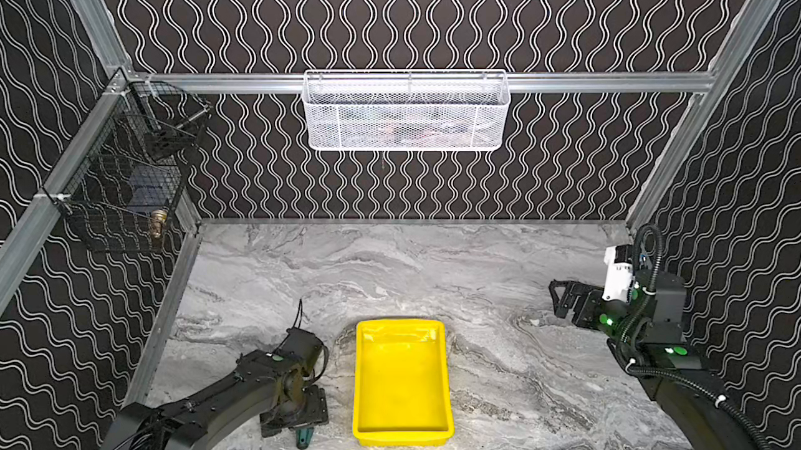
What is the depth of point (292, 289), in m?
1.096
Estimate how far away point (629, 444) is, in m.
0.871
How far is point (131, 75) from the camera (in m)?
0.924
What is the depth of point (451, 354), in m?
0.989
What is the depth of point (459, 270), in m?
1.135
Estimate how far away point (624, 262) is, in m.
0.721
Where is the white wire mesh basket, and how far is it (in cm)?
(405, 111), 61.6 cm
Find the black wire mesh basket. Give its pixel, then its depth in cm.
(131, 181), 92.5 cm
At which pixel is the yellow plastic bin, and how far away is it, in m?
(403, 389), 0.927 m
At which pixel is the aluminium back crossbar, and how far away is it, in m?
(139, 84), 0.928 m
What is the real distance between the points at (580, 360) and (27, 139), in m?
1.066
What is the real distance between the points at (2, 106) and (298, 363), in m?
0.561
